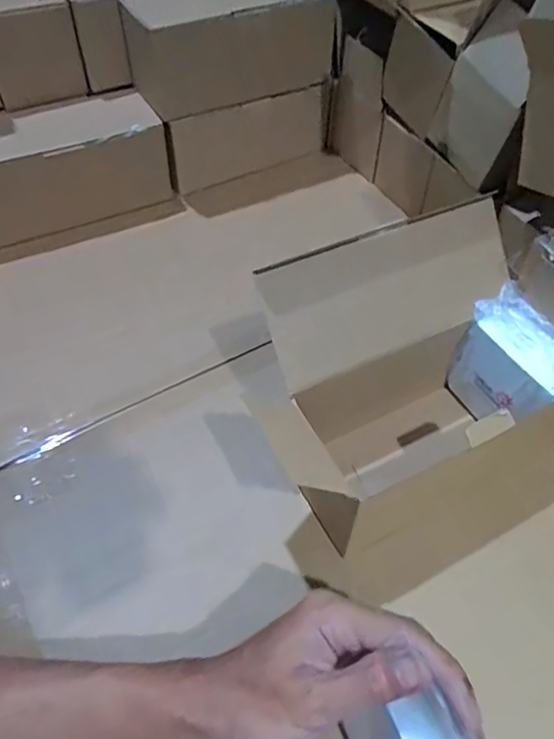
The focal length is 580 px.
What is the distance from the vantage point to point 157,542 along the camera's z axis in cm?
45.6

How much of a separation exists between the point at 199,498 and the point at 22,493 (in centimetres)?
13.6

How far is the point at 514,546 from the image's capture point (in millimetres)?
442

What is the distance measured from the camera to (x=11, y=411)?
1.667 feet

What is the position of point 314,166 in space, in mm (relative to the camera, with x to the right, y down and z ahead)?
(52, -281, 787)

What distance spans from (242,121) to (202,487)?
0.438 meters

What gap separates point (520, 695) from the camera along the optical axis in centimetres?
39.3

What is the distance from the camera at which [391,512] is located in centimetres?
45.3

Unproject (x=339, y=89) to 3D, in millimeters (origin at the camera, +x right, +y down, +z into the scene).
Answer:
(78, -347, 701)

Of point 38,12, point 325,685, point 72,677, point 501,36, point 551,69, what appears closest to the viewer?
point 325,685

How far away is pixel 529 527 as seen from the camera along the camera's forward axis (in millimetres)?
450

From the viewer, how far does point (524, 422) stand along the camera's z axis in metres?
0.496

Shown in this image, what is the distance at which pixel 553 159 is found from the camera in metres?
0.459

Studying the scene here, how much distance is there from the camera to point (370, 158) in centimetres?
69.9

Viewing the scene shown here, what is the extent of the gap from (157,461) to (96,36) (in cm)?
48.9

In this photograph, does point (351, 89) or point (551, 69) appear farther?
point (351, 89)

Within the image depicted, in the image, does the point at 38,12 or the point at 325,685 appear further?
the point at 38,12

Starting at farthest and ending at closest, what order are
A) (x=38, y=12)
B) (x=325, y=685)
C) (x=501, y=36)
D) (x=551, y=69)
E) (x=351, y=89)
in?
(x=351, y=89) → (x=38, y=12) → (x=501, y=36) → (x=551, y=69) → (x=325, y=685)

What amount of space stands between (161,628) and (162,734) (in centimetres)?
10.2

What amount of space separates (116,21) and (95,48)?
4.4 cm

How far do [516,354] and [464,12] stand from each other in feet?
1.165

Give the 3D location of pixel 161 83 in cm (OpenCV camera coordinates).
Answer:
(-12.2, -30.2, 60.5)
